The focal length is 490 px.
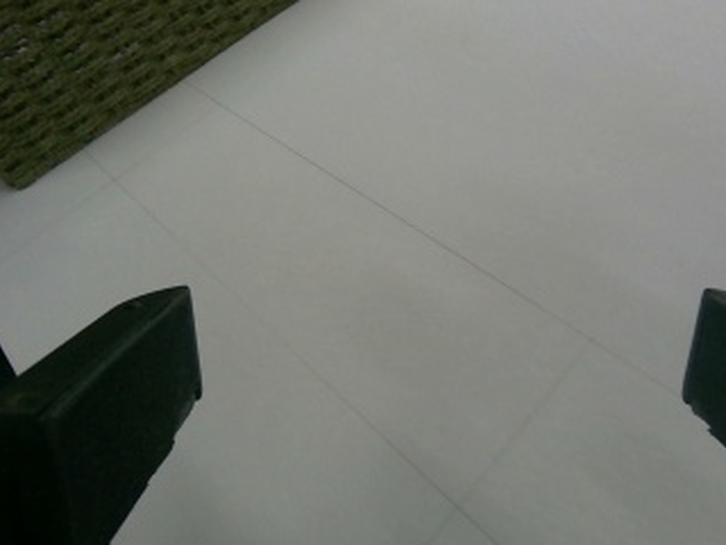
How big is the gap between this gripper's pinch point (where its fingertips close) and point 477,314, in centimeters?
12.7

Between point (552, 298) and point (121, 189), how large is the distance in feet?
0.921

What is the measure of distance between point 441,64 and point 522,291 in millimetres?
189

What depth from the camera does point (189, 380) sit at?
0.088 meters

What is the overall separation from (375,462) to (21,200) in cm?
30.9

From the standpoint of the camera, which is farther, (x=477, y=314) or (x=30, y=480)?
(x=477, y=314)

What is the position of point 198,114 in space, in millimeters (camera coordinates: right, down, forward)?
(-119, -115, 366)

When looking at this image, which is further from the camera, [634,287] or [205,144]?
[205,144]

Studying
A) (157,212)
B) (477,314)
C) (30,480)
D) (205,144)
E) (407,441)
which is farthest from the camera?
(205,144)

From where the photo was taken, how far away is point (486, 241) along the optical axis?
0.830 ft

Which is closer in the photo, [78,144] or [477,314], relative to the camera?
[477,314]

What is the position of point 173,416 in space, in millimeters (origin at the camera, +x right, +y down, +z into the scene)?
(-31, 23, 82)

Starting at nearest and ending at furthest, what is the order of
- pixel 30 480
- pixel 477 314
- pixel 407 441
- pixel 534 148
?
pixel 30 480 → pixel 407 441 → pixel 477 314 → pixel 534 148

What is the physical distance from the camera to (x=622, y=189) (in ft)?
0.823

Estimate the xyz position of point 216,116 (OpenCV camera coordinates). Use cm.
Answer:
(-10.4, -11.1, 35.9)

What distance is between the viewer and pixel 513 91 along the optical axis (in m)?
0.310

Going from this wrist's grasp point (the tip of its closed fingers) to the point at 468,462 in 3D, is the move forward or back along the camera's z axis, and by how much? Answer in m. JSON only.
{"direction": "forward", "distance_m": 0.086}

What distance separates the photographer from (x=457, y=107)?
313 millimetres

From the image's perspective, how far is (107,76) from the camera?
14.07 inches

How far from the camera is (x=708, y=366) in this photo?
0.082 meters

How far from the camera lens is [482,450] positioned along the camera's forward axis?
198 mm

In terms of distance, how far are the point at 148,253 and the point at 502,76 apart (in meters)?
0.250

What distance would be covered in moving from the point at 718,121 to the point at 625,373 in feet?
0.543

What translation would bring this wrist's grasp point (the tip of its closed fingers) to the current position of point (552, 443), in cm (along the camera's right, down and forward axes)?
(6.0, 6.3, 8.2)

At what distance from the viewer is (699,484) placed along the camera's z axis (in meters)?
0.174

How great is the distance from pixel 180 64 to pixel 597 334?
354 millimetres

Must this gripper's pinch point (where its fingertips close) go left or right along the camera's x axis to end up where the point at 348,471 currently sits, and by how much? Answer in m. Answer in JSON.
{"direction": "left", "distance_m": 0.022}
